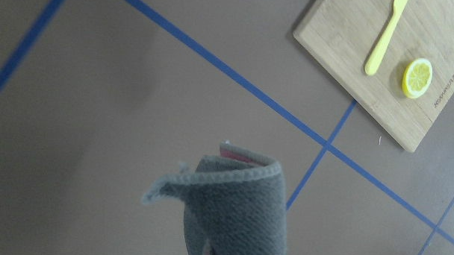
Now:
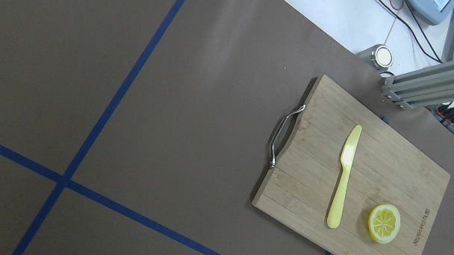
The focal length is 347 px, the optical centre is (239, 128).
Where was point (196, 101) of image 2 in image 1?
out of view
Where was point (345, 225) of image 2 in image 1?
[380, 74]
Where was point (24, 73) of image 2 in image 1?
out of view
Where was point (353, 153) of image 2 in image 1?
out of view
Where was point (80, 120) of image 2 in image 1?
out of view
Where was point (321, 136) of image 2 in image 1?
out of view
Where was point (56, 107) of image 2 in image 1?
out of view
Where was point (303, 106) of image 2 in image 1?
out of view
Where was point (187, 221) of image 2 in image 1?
[223, 42]
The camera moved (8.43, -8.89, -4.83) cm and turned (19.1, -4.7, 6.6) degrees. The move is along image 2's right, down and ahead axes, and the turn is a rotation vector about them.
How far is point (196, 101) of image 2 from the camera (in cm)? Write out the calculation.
Match in image 1: out of view, so can't triangulate
Depth by eye: about 49.6 cm
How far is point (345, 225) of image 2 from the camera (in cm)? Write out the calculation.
Match in image 1: (380, 74)
Lens distortion: small
Corrected for the turn = (380, 74) rotated by (-19.1, 4.7, -6.6) degrees = (413, 172)
Parallax in x = 413 - 345 = 68 px
Pixels from centre = 413 - 239 = 174 px
Depth = (focal length * move right - pixels from centre * move ahead) / parallax = (347 * 8.43 - 174 * (-4.83)) / 68 = (2925.21 - (-840.42)) / 68 = 3765.63 / 68 = 55.4 cm
